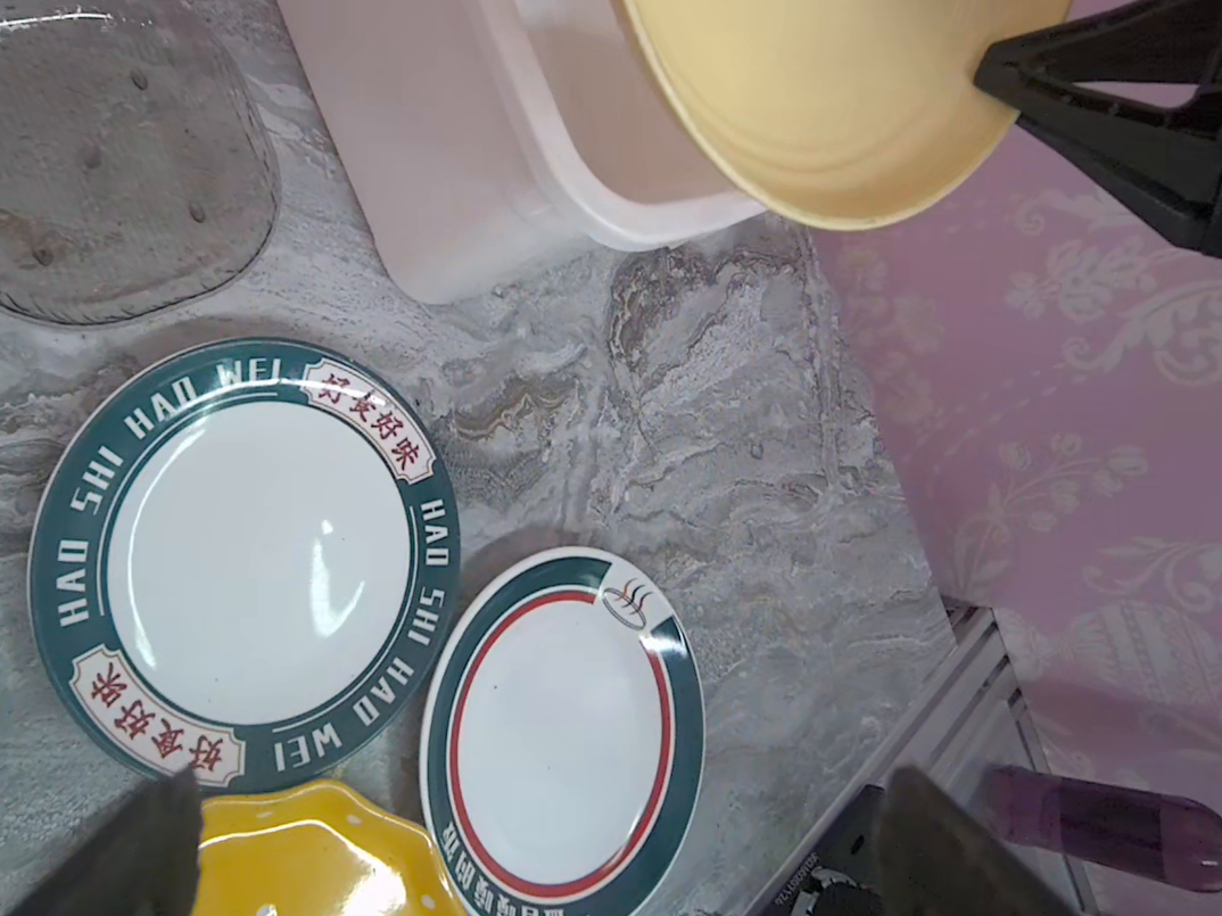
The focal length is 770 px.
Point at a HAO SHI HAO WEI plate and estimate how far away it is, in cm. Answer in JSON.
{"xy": [247, 513], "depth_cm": 34.6}
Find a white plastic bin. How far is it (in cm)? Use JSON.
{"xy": [505, 157], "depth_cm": 27.6}
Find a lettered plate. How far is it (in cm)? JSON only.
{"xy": [566, 721], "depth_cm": 41.8}
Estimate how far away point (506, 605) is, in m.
0.405
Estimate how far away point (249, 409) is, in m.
0.353
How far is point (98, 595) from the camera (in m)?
0.304
